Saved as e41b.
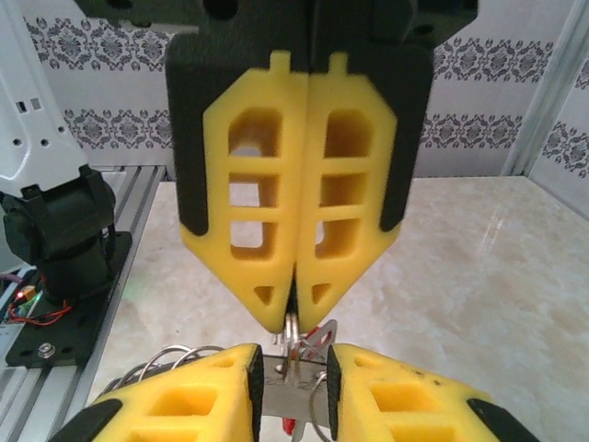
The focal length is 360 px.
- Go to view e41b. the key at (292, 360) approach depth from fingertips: 0.2 inches
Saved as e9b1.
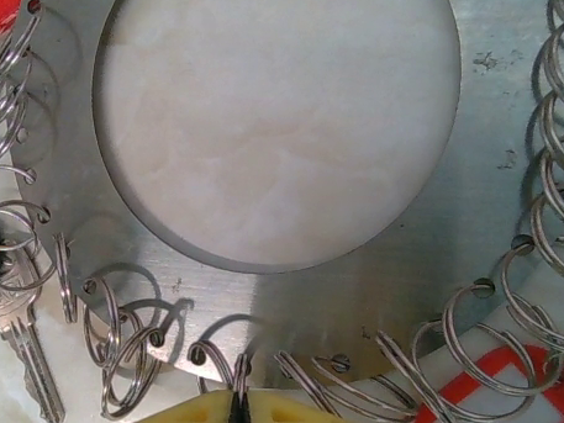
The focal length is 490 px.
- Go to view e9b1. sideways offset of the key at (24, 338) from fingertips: left by 2.4 inches
